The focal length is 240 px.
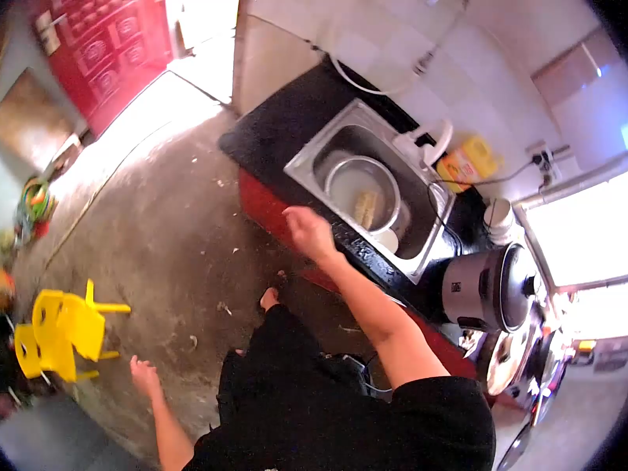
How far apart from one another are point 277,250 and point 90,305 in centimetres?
104.9

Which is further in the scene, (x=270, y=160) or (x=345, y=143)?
(x=345, y=143)

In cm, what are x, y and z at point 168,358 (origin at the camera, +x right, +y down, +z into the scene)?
(-77.5, 67.5, 100.1)

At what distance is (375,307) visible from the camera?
1.312ft

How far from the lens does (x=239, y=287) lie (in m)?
1.18

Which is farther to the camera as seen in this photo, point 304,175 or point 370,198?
point 370,198

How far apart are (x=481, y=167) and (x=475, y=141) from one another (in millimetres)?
96

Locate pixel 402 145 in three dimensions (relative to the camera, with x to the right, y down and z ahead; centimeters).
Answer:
(29.6, -29.3, 71.7)

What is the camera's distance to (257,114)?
0.64m

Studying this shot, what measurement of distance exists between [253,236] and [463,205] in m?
1.02

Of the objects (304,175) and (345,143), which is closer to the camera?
(304,175)

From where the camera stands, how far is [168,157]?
1179 millimetres

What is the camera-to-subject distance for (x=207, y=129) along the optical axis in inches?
49.73

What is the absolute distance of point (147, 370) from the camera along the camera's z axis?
42.1 centimetres

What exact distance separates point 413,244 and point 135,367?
103.6cm

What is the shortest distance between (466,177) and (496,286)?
398 millimetres

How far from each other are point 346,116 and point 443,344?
832 mm

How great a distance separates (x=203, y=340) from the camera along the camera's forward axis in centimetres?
108.4

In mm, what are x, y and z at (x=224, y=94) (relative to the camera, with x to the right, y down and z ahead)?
(-550, -885, 1248)

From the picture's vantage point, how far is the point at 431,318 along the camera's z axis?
0.70 meters

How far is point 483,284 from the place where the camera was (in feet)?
1.64
